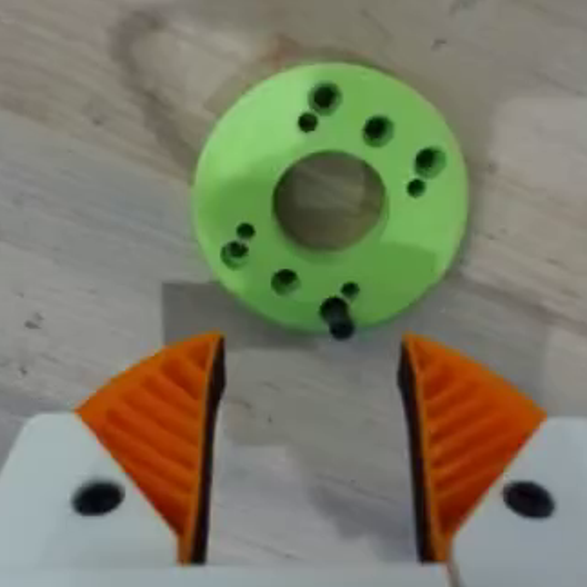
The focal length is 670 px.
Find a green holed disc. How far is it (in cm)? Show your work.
Position in the image: (328, 108)
Opposite edges: (234, 294), (426, 102)
Apparent size = sqrt((426 - 234)^2 + (294 - 102)^2) = 272 px
Actual size: about 8.7 cm
Depth = focal length * actual size / apparent size = 670 * 8.7 / 272 = 21.4 cm
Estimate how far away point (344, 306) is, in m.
0.23
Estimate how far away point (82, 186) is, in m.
0.23
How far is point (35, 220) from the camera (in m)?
0.24
